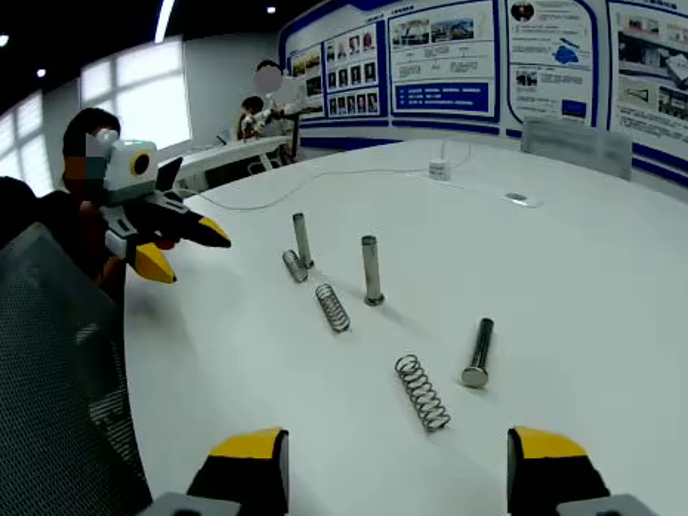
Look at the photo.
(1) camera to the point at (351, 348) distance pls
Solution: 22.0 cm
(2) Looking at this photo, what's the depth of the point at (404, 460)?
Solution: 13.6 cm
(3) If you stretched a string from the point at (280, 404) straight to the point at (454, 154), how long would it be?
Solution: 89.4 cm
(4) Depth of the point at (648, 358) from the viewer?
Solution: 14.4 cm
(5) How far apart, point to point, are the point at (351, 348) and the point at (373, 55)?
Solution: 330.2 cm
